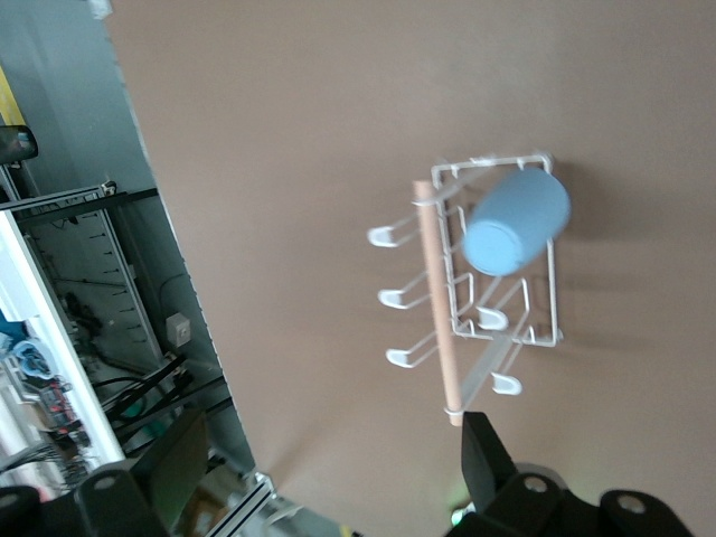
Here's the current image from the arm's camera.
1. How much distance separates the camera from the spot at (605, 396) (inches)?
Roughly 20.7 in from the viewpoint.
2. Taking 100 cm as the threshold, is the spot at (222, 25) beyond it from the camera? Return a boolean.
false
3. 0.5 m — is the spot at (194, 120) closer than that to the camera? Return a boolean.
false
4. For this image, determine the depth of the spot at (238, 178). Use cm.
Depth: 73.9 cm.
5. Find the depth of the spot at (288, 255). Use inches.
Approximately 29.3 in.
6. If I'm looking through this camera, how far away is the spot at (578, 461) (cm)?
Somewhere near 58.1 cm.
